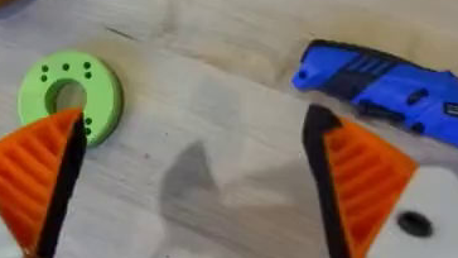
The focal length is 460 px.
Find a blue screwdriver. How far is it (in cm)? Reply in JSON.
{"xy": [430, 108], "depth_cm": 33.6}
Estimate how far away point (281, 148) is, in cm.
38.6
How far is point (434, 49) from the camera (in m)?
0.38
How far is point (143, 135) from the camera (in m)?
0.40
